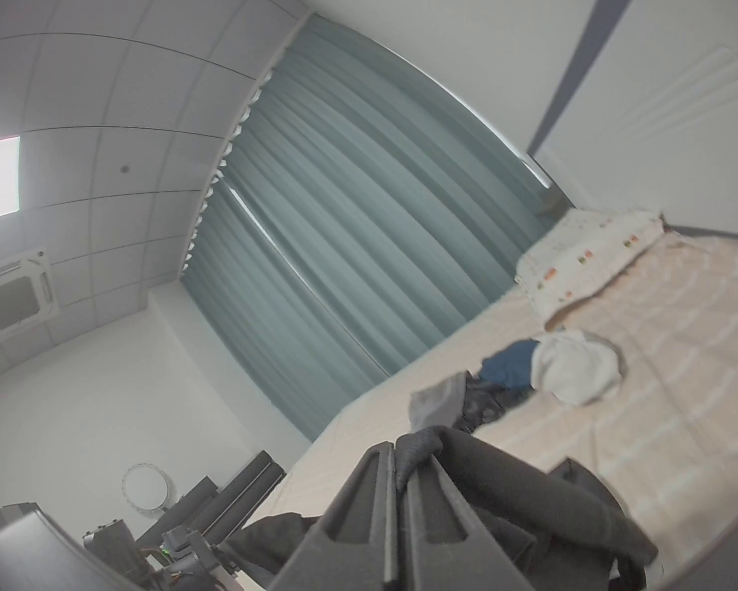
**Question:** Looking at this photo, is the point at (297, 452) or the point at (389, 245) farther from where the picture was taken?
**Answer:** The point at (297, 452).

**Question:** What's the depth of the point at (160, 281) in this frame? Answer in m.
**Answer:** 2.81 meters.

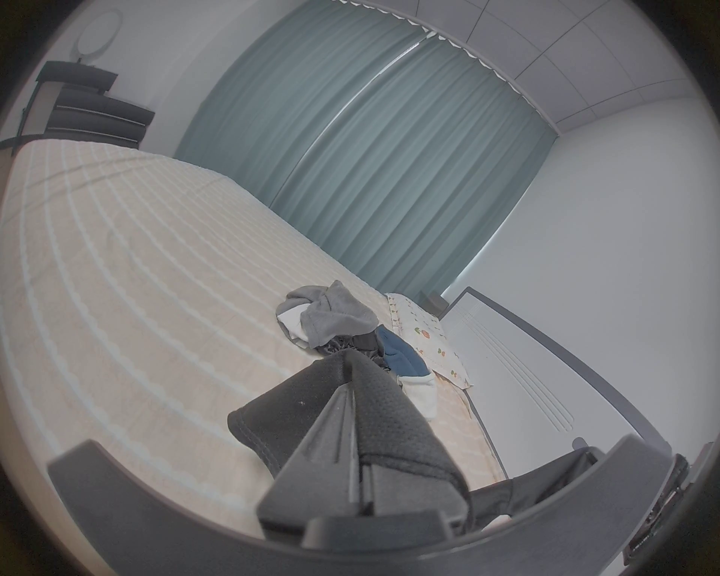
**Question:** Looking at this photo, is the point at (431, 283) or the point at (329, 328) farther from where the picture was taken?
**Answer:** The point at (431, 283).

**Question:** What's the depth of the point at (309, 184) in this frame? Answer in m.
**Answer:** 1.51 meters.

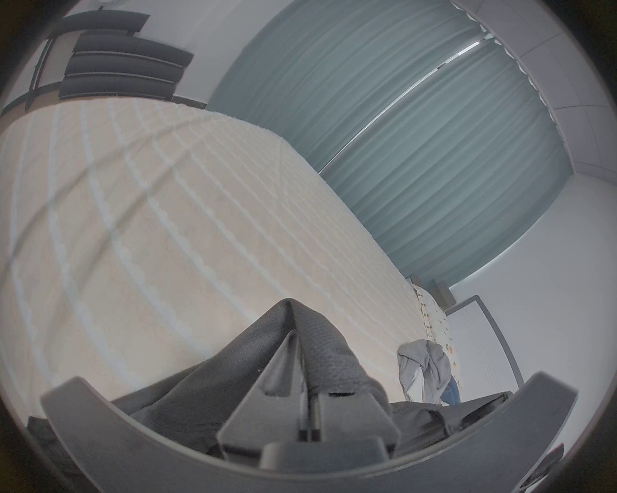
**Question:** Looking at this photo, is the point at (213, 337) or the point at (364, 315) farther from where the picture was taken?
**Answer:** The point at (364, 315).

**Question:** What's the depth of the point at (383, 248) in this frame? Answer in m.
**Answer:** 1.47 meters.

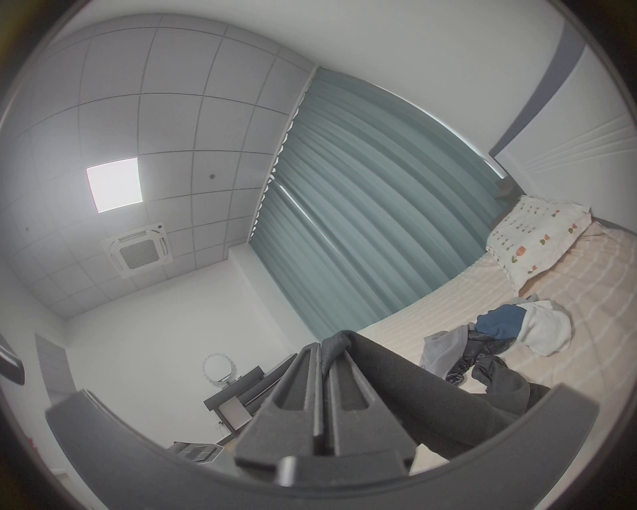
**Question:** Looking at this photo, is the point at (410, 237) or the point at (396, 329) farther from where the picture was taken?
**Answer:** The point at (410, 237).

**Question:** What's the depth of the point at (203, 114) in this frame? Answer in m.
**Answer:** 1.23 meters.

